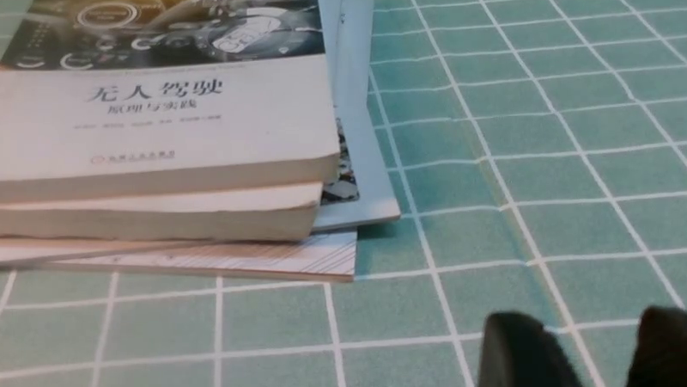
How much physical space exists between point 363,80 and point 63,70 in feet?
0.556

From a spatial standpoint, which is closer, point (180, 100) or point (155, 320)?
point (155, 320)

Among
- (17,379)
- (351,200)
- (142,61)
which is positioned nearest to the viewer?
(17,379)

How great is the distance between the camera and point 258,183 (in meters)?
0.340

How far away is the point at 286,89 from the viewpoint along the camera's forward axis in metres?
0.384

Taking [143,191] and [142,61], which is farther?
[142,61]

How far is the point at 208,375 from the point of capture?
299 mm

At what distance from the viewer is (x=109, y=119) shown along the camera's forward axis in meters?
0.372

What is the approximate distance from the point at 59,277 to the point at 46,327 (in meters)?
0.030

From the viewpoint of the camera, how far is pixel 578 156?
0.398 metres

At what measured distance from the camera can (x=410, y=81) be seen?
47.2 cm

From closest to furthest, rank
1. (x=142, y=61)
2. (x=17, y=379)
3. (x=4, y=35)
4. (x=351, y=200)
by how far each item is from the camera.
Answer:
1. (x=17, y=379)
2. (x=351, y=200)
3. (x=142, y=61)
4. (x=4, y=35)

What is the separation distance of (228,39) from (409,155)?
0.121m

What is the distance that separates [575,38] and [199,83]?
249 mm

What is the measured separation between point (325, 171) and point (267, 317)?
6.8cm

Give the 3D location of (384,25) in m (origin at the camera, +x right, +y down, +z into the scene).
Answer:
(0.028, -0.116, 0.536)

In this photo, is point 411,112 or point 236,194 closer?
point 236,194

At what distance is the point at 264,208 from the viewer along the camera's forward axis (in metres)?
0.330

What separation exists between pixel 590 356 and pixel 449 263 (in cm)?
7.0

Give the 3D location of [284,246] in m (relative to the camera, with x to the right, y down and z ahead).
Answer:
(-0.026, 0.024, 0.347)

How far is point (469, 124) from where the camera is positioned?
16.92 inches

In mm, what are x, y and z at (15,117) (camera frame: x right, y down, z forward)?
(-163, -38, 379)

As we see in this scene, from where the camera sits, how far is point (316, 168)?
1.117ft
